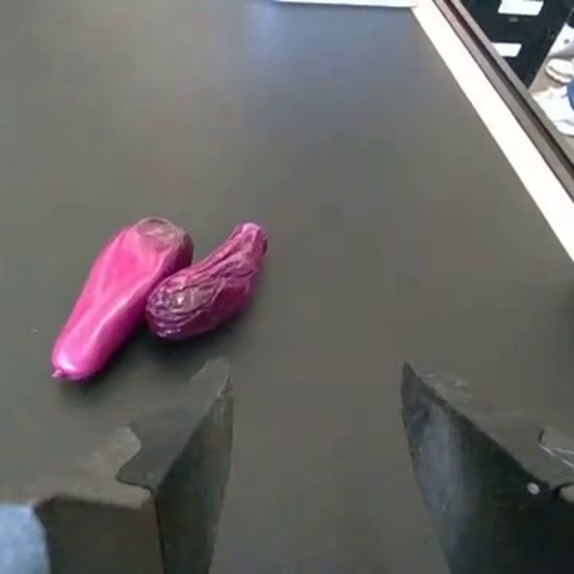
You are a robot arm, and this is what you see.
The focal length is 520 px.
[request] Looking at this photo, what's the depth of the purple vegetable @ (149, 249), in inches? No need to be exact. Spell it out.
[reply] six inches
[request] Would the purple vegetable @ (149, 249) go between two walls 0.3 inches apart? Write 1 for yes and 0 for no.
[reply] 0
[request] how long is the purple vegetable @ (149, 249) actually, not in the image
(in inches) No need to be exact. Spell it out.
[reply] two inches
